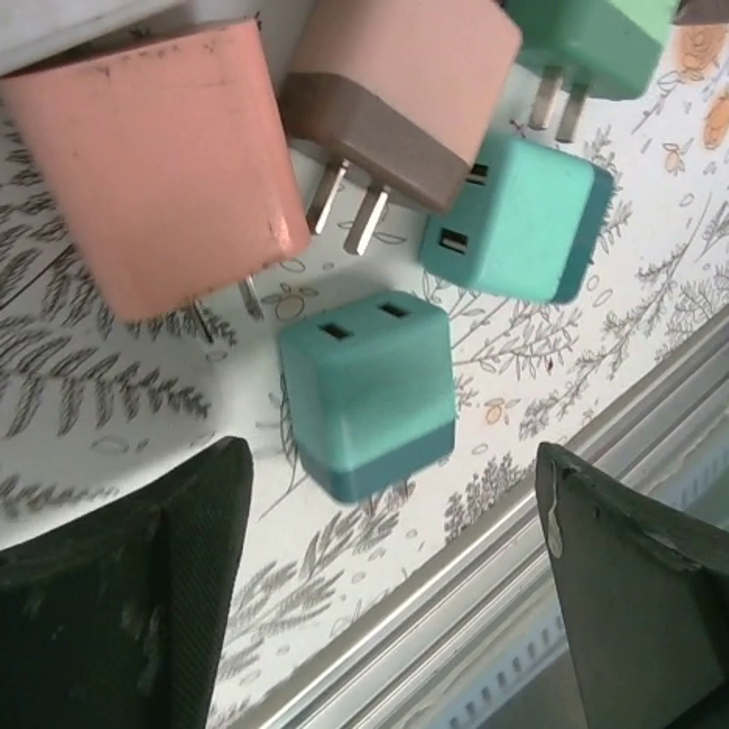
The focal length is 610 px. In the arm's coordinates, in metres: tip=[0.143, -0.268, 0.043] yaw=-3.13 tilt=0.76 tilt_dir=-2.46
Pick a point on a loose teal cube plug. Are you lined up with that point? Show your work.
Loose teal cube plug: at (366, 390)
Where the gripper would land if it went straight down: (372, 437)
Gap right in the image ≈ -0.001 m
Gap up in the image ≈ 0.013 m
Image right, in the arm's axes = (cos(yaw), sin(yaw)) = (cos(-3.13), sin(-3.13)) = (-1.000, -0.012)
Image up, in the arm's axes = (-sin(yaw), cos(yaw)) = (0.012, -1.000)
Move = gap right · image right + gap up · image up = -0.001 · (-1.000, -0.012) + 0.013 · (0.012, -1.000) = (0.001, -0.013) m
Target = tip + move = (0.143, -0.268) + (0.001, -0.013) = (0.144, -0.281) m
Length of the move = √(0.001² + (-0.013)²) = 0.013 m
Lined up (within 0.02 m)? 0.013 < 0.02, so yes
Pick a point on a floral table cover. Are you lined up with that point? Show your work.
Floral table cover: at (35, 390)
Where the gripper would land if it went straight down: (372, 437)
Gap right in the image ≈ -0.069 m
Gap up in the image ≈ 0.023 m
Image right, in the arm's axes = (cos(yaw), sin(yaw)) = (cos(-3.13), sin(-3.13)) = (-1.000, -0.012)
Image up, in the arm's axes = (-sin(yaw), cos(yaw)) = (0.012, -1.000)
Move = gap right · image right + gap up · image up = -0.069 · (-1.000, -0.012) + 0.023 · (0.012, -1.000) = (0.069, -0.022) m
Target = tip + move = (0.143, -0.268) + (0.069, -0.022) = (0.212, -0.290) m
Length of the move = √(0.069² + (-0.022)²) = 0.072 m
Lined up (within 0.02 m)? 0.072 ≥ 0.02, so no
